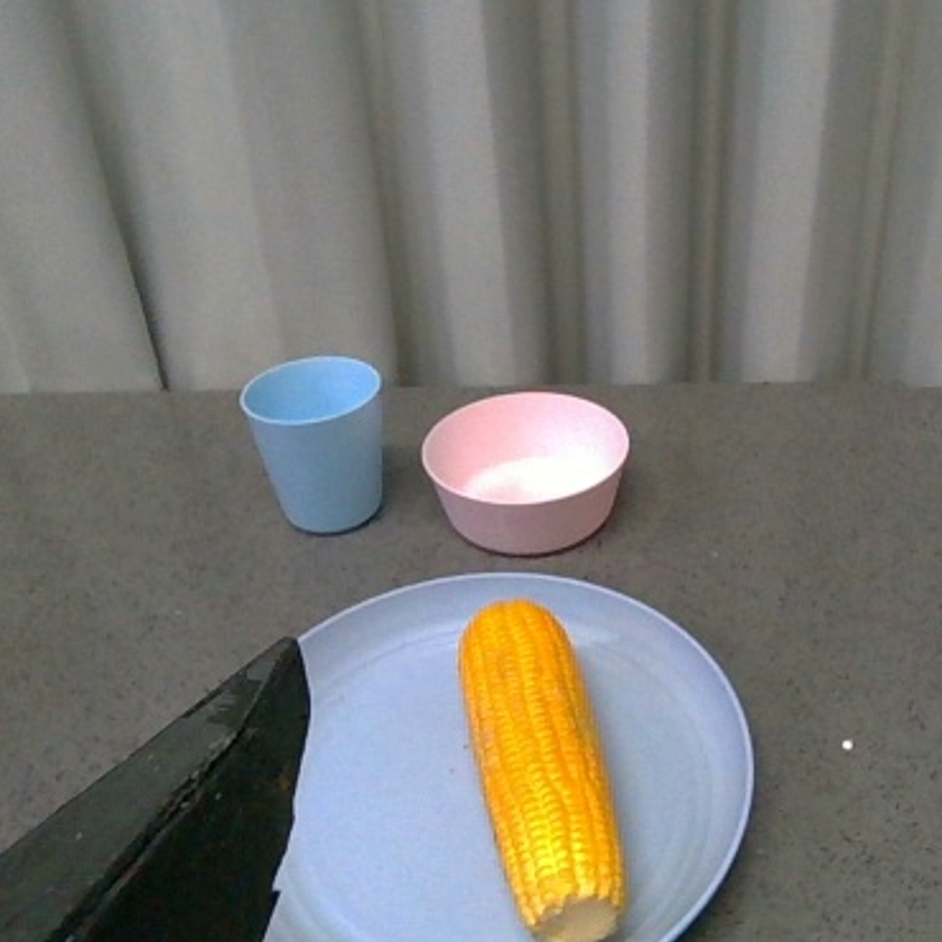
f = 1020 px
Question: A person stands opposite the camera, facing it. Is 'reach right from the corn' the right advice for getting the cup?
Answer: Yes.

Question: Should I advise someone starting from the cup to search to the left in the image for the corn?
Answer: No.

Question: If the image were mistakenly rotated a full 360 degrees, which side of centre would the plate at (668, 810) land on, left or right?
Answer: Right.

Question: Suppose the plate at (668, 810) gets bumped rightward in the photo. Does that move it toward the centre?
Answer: No.

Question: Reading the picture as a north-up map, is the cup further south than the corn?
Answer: No.

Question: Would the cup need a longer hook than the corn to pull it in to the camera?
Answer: Yes.

